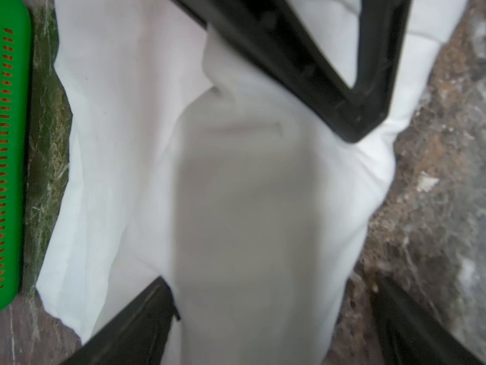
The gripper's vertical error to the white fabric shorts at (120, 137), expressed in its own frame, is 3 cm up.
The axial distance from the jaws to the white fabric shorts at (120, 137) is 8 cm.
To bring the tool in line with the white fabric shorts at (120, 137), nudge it left.
